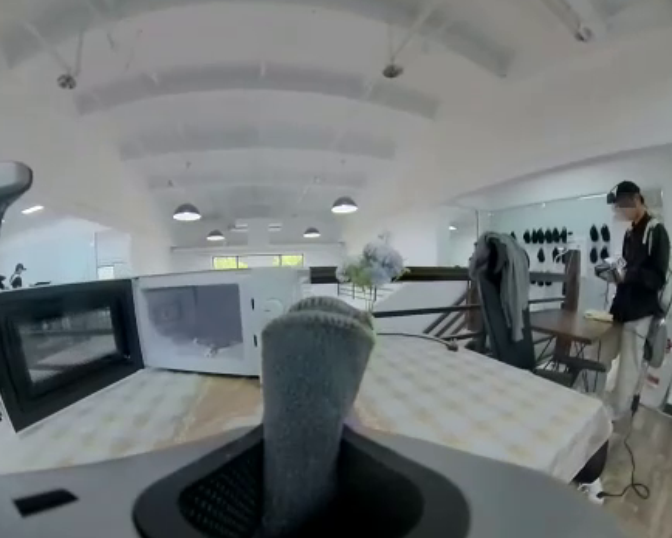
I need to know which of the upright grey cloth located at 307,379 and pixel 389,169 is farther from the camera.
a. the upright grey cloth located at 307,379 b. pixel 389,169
b
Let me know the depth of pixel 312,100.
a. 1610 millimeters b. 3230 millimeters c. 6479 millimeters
b
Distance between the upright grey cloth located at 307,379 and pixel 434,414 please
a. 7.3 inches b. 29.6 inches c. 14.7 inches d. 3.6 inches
c
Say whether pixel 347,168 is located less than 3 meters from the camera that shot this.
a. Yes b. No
b
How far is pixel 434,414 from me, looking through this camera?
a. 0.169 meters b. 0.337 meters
b
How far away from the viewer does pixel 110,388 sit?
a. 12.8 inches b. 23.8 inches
a
